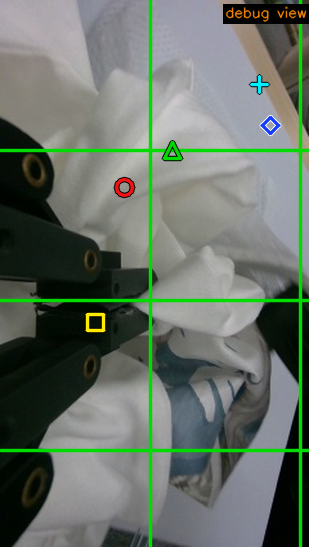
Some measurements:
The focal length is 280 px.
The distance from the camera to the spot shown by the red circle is 10.9 cm.
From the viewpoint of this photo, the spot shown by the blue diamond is 37.7 cm away.
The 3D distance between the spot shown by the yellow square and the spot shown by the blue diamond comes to 40.7 cm.
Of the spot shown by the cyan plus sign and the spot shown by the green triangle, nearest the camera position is the spot shown by the green triangle.
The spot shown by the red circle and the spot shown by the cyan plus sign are 36.3 cm apart.
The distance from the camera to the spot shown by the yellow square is 7.7 cm.
